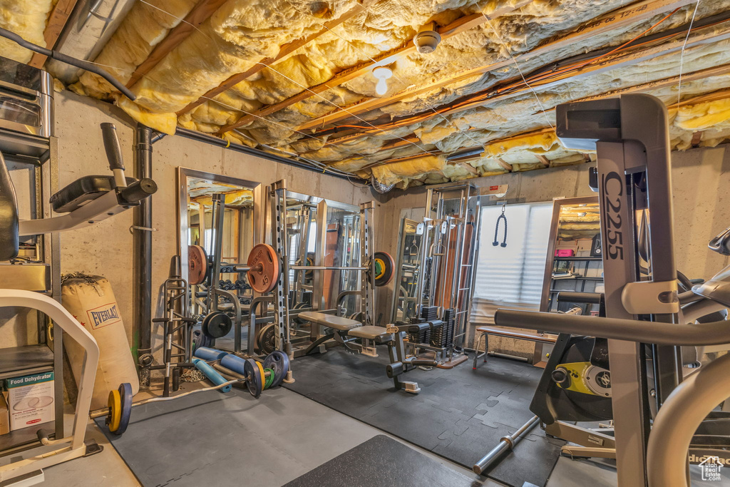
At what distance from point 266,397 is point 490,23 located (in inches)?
134

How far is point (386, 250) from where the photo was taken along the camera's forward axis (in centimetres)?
616

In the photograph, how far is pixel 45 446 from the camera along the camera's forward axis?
204cm

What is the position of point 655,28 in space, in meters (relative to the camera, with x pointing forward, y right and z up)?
(2.04, 1.83, 1.36)

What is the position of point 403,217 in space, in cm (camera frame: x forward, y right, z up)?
(556, 67, 44)

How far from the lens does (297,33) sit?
6.74 feet

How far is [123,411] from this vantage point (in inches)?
86.7

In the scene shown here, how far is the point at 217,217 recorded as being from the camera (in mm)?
4711

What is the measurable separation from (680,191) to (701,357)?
2055 mm

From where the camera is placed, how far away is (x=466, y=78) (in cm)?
260

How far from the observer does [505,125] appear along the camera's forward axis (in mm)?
3494

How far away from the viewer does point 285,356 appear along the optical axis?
3.24 meters

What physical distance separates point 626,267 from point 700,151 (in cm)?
398

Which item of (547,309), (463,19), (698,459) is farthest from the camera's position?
(547,309)

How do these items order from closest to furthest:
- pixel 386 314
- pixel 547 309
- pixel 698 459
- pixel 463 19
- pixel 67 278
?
pixel 698 459 → pixel 463 19 → pixel 67 278 → pixel 547 309 → pixel 386 314

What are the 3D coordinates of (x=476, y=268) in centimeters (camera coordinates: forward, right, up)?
(513, 177, -40)

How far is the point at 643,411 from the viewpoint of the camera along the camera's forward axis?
1.01 metres

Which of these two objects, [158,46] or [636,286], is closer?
[636,286]

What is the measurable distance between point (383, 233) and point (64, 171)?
14.9 feet

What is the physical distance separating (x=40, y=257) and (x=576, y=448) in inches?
151

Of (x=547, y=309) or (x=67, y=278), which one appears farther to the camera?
(x=547, y=309)

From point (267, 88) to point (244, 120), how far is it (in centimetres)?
74

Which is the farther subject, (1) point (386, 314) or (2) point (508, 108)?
(1) point (386, 314)
